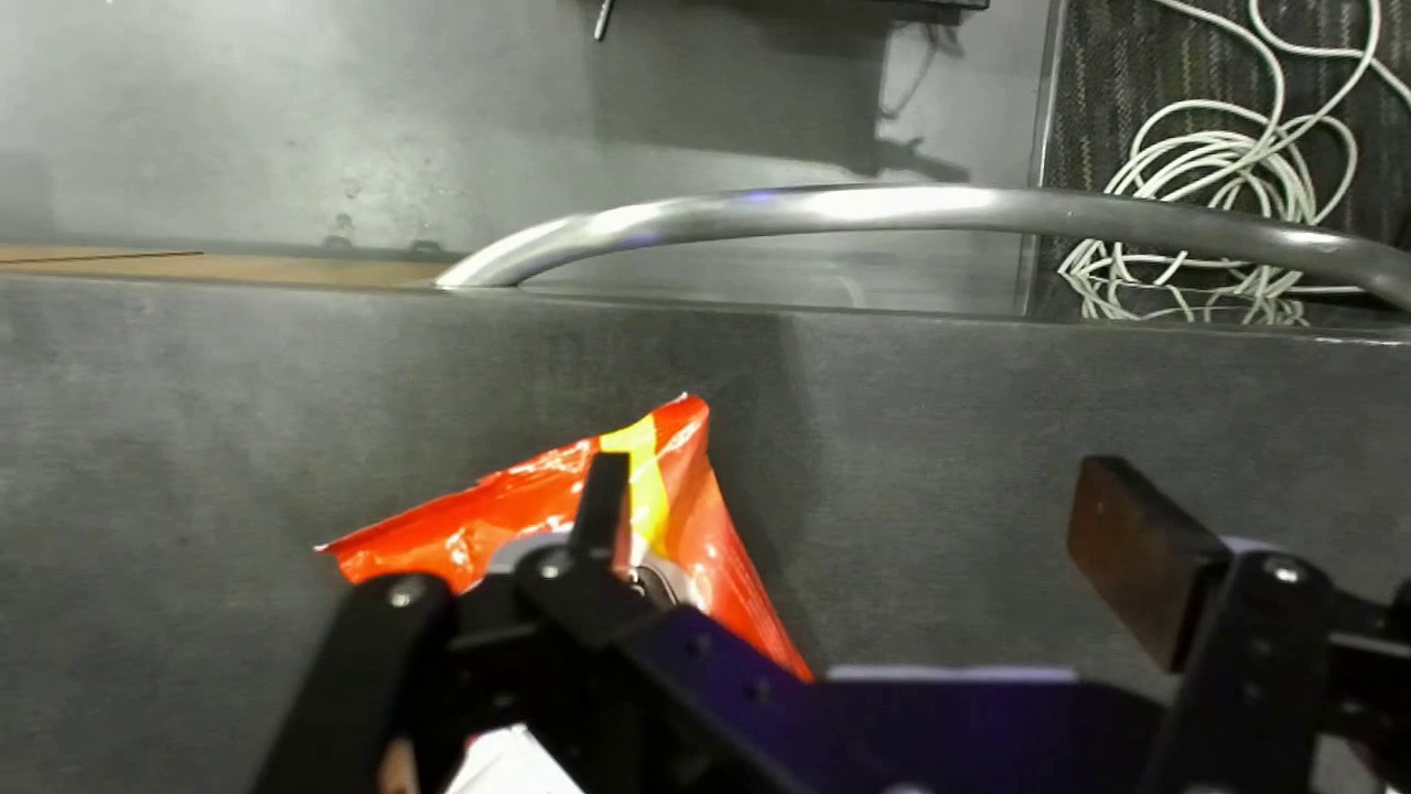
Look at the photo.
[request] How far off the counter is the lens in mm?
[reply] 323mm.
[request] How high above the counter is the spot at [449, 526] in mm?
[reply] 20mm.
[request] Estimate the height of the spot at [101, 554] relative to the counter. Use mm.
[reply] 0mm.
